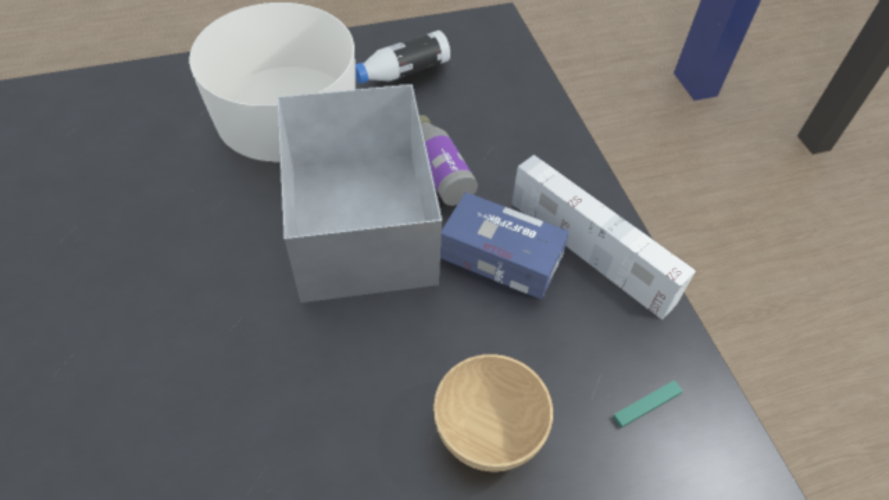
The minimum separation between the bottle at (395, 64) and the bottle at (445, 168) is 120 mm.
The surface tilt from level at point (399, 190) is 0 degrees.
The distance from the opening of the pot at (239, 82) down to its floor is 113 mm.
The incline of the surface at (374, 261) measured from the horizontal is 90 degrees.
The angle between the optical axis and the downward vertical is 36 degrees.
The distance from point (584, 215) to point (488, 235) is 124 mm.
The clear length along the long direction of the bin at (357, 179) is 232 mm.
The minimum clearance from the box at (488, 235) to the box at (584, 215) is 16 mm.
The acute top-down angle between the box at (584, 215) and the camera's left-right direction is 46 degrees.
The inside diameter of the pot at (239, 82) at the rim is 227 mm.
